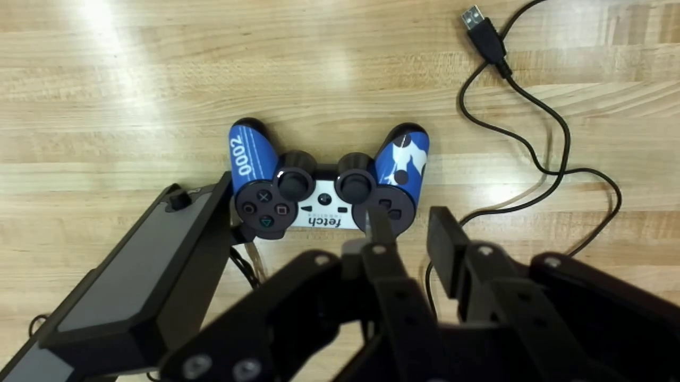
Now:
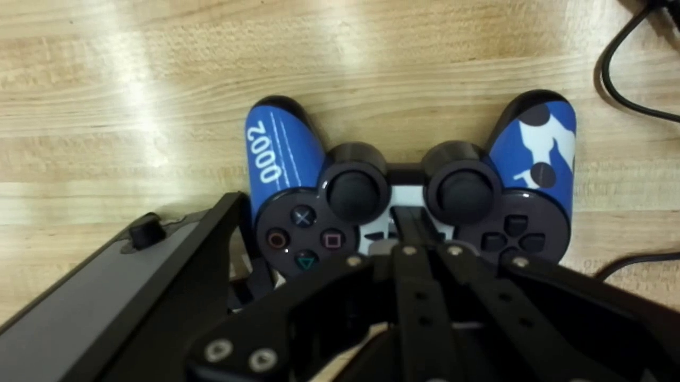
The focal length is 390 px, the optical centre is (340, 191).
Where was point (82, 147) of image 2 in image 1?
[125, 139]
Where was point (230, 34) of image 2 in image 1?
[225, 68]
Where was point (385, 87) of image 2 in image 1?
[327, 105]
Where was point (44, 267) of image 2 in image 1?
[99, 219]
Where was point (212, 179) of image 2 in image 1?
[215, 161]
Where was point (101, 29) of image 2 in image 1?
[136, 62]
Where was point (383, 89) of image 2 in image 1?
[326, 106]
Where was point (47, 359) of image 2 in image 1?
[150, 265]
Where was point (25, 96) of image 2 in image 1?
[83, 105]
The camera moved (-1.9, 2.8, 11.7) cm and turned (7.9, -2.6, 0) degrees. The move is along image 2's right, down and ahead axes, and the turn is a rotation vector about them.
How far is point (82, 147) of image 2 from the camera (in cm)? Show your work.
In image 1: (125, 139)
Lens distortion: small
Corrected for the turn = (125, 139) rotated by (-7.9, 2.6, 0) degrees = (149, 194)
Parallax in x = 149 − 82 = 67 px
Pixels from centre = 149 − 340 = -191 px
Depth = (focal length × move right − pixels from centre × move ahead) / parallax = (390 × (-1.9) − (-191) × 11.7) / 67 = (-741 − (-2234.7)) / 67 = 1493.7 / 67 = 22.3 cm
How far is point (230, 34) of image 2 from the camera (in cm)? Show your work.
In image 1: (225, 68)
Lens distortion: small
Corrected for the turn = (225, 68) rotated by (-7.9, 2.6, 0) degrees = (247, 126)
Parallax in y = 126 − 34 = 92 px
Pixels from centre = 126 − 191 = -65 px
Depth = (focal length × move down − pixels from centre × move ahead) / parallax = (390 × 2.8 − (-65) × 11.7) / 92 = (1092 − (-760.5)) / 92 = 1852.5 / 92 = 20.1 cm
